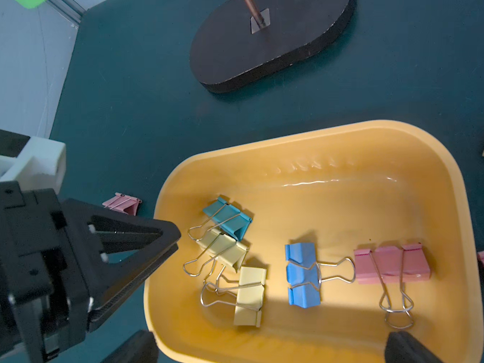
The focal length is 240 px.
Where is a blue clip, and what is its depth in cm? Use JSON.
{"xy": [226, 216], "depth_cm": 26.6}
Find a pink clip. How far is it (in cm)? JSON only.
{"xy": [126, 204], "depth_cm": 34.9}
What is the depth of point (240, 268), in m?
0.244
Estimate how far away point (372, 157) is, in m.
0.200
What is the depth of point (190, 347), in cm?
20.4
